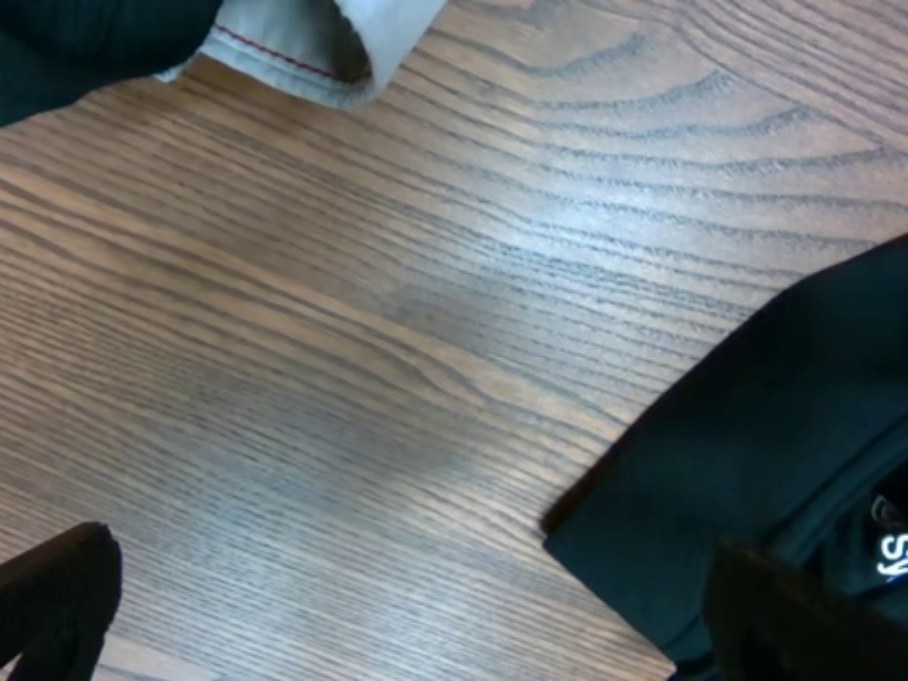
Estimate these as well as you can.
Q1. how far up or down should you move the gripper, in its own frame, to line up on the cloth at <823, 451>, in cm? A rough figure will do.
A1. Down: 6 cm.

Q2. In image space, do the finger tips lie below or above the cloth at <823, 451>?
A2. Below.

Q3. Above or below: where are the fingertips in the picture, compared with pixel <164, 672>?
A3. Above.

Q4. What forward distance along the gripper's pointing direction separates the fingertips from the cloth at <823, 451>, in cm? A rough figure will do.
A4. 12 cm.

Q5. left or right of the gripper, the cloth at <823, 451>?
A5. Right.

